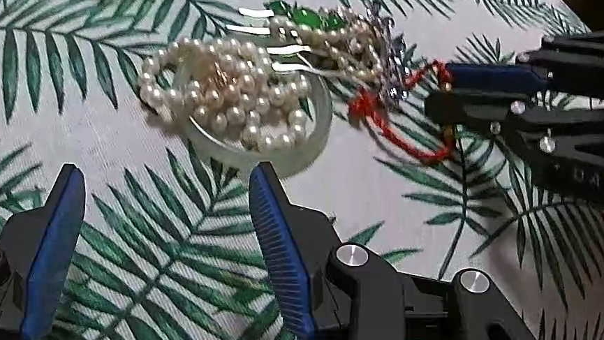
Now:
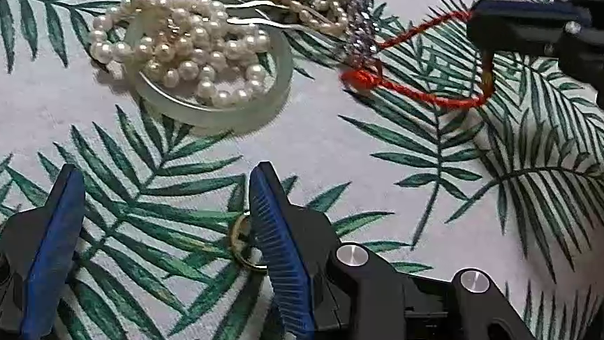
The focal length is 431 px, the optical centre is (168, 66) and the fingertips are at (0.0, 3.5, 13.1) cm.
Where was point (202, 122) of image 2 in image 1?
[248, 165]
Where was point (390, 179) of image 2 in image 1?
[420, 217]
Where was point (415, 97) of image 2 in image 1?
[443, 138]
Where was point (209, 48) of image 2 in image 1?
[254, 94]
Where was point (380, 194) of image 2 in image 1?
[411, 232]
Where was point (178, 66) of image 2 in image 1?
[226, 112]
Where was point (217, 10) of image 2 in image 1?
[262, 57]
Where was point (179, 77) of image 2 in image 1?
[226, 122]
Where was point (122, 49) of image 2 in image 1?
[173, 96]
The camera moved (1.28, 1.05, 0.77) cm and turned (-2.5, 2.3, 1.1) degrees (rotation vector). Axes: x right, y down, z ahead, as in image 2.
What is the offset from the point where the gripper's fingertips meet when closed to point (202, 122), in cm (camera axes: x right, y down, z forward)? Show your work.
In image 1: (248, 165)
Lens distortion: too large to triangulate
Estimated depth: about 16.0 cm
Right of the camera = (x - centre x) * depth / focal length = (202 - 168) * 16.0 / 431 = 1.3 cm
Down from the camera = (y - centre y) * depth / focal length = (122 - 66) * 16.0 / 431 = 2.1 cm
From the fingertips = (right, down, depth) - fingertips = (1.3, 2.1, 16.0) - (0.0, 3.5, 13.1) = (1.3, -1.4, 2.9) cm
Between the fingers? no
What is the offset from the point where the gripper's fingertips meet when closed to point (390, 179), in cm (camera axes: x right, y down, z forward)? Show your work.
In image 1: (420, 217)
Lens distortion: too large to triangulate
Estimated depth: about 14.8 cm
Right of the camera: about 8.7 cm
Down from the camera: about 4.4 cm
From the fingertips = (right, down, depth) - fingertips = (8.7, 4.4, 14.8) - (0.0, 3.5, 13.1) = (8.7, 0.9, 1.7) cm
Between the fingers? no
